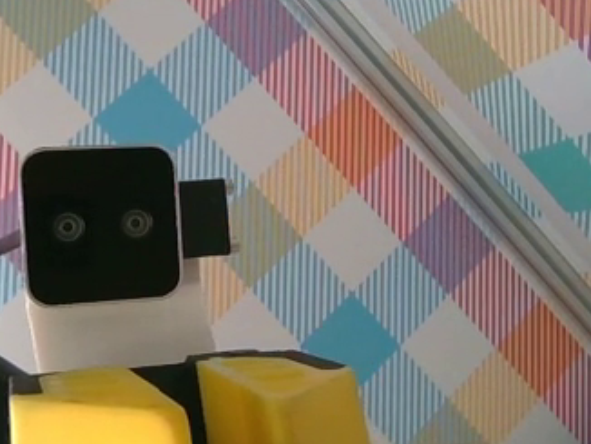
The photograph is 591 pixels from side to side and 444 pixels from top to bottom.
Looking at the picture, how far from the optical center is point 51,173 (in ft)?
0.606

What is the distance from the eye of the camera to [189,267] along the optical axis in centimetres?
19.8

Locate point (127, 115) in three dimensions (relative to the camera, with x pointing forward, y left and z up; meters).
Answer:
(0.793, 0.190, 0.121)

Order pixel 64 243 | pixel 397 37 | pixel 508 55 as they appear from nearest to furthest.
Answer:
pixel 64 243
pixel 508 55
pixel 397 37

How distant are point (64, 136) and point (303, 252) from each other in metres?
0.303

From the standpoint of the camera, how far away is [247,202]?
2.708ft

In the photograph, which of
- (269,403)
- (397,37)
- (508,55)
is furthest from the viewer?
(397,37)

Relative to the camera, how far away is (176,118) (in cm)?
80.9

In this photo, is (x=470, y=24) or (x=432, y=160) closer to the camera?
(x=470, y=24)

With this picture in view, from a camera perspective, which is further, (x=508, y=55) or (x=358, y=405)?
(x=508, y=55)

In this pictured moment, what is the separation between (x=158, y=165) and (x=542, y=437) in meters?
0.841

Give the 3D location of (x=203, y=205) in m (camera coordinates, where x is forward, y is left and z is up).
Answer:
(0.198, 0.026, 0.005)

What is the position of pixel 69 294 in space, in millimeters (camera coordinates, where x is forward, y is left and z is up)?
(185, 61, -19)

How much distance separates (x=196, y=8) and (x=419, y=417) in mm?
549

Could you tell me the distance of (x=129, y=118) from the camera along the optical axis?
2.602ft

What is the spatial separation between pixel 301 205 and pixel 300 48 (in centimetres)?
18.9

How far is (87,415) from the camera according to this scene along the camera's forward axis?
0.349ft

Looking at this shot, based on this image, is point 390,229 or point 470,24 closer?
point 470,24

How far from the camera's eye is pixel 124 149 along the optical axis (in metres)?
0.191

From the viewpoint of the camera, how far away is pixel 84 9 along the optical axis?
0.789 meters

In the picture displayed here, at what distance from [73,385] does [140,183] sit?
0.076 m

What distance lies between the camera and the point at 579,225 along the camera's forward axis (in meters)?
0.837

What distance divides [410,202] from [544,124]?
18.8 centimetres
